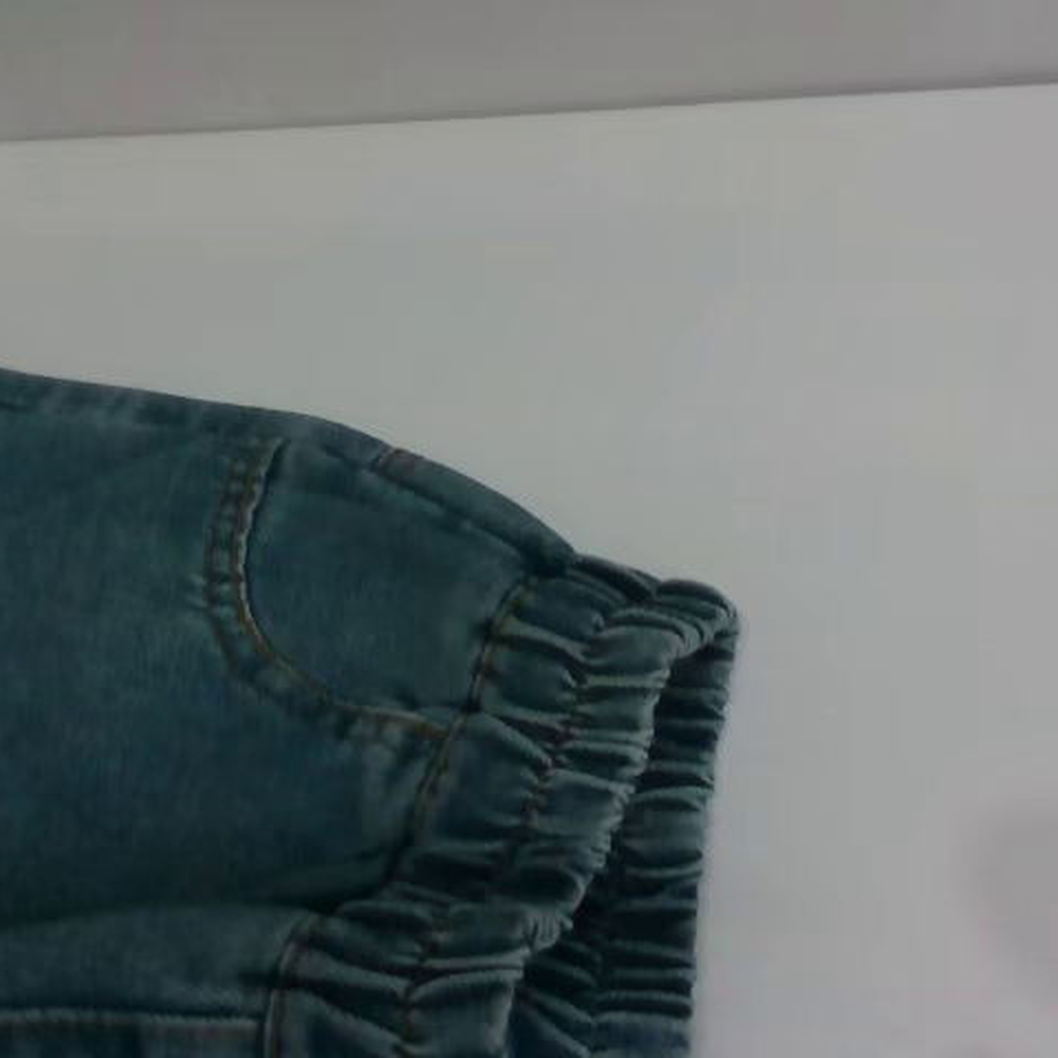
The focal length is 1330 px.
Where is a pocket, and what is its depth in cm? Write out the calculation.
Pixel: (358, 594)
Edge pixels: (292, 706), (395, 484)
Size in the image = sqrt((395 - 292)^2 + (706 - 484)^2) = 245 px
Actual size: about 6.3 cm
Distance = focal length * actual size / size in the image = 1330 * 6.3 / 245 = 34.2 cm
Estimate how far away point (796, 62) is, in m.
0.417
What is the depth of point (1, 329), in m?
0.415
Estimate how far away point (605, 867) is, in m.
0.283
